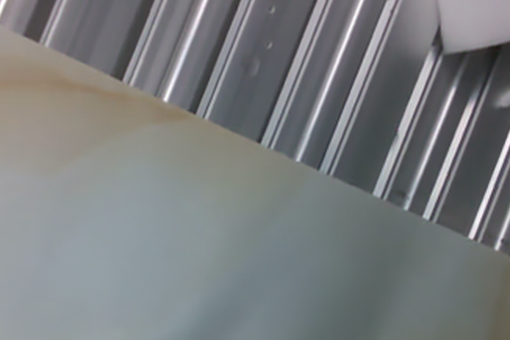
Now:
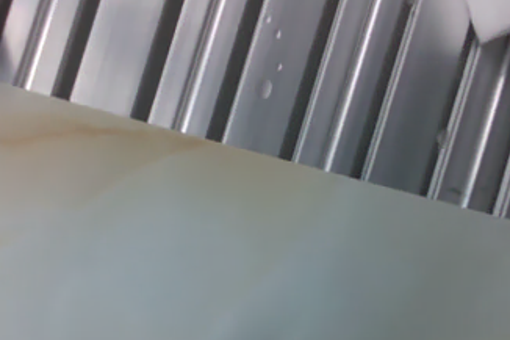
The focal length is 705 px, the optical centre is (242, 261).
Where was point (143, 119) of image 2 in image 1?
[122, 80]
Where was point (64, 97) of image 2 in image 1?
[40, 41]
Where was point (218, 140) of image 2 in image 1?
[198, 114]
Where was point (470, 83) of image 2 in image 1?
[428, 91]
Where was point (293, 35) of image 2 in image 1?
[285, 12]
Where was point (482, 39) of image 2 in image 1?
[451, 49]
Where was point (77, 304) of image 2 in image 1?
[35, 283]
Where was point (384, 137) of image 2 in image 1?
[351, 132]
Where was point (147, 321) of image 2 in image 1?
[110, 305]
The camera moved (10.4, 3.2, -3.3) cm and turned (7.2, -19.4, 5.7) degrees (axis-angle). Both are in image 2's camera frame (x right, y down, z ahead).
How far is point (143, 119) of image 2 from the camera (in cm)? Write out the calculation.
Match in image 1: (122, 80)
Lens distortion: small
Without the rotation = (122, 80) rotated by (-7.2, 19.4, -5.7) degrees = (350, 174)
Parallax in x = 350 - 143 = 207 px
Pixels from centre = 350 - 242 = 108 px
Depth = (focal length · move right - pixels from centre · move ahead) / parallax = (705 · 10.4 - 108 · (-3.3)) / 207 = (7332 - (-356.4)) / 207 = 7688.4 / 207 = 37.1 cm
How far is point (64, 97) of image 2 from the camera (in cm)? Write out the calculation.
Match in image 1: (40, 41)
Lens distortion: small
Without the rotation = (40, 41) rotated by (-7.2, 19.4, -5.7) degrees = (271, 150)
Parallax in x = 271 - 64 = 207 px
Pixels from centre = 271 - 242 = 29 px
Depth = (focal length · move right - pixels from centre · move ahead) / parallax = (705 · 10.4 - 29 · (-3.3)) / 207 = (7332 - (-95.7)) / 207 = 7427.7 / 207 = 35.9 cm
